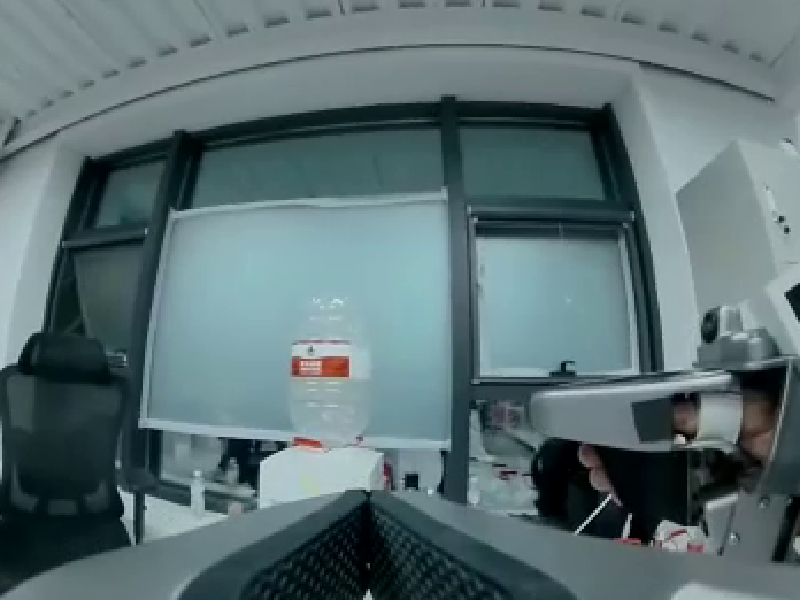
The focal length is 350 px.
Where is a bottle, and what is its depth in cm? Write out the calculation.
Pixel: (327, 355)
Edges: (290, 372), (368, 372)
Apparent span = 368 - 290 = 78 px
Physical span: about 21.6 cm
Distance from the camera = focal length * physical span / apparent span = 350 * 21.6 / 78 = 96.9 cm
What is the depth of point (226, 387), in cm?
166.8
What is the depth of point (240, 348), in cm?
168.7
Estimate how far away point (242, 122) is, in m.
1.871
